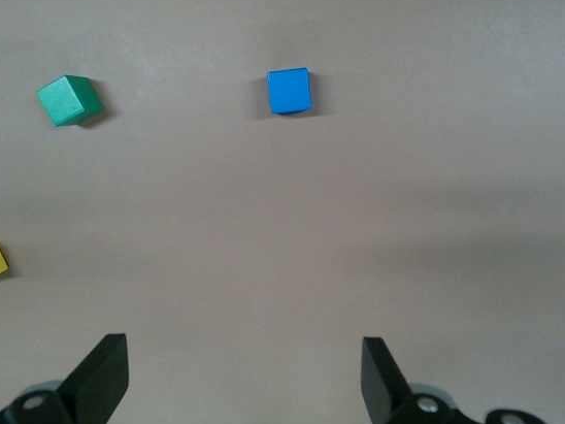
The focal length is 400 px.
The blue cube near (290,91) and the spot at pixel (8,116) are 40.7 cm apart.
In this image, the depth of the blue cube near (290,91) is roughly 47.7 cm.
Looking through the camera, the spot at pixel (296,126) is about 53.4 cm away.
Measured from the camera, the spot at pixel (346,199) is 55.4 cm away.
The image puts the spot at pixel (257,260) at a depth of 58.5 cm.
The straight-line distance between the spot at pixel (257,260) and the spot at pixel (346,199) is 15.6 cm.
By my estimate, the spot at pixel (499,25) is 48.8 cm from the camera.
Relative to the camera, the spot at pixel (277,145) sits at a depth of 54.2 cm.
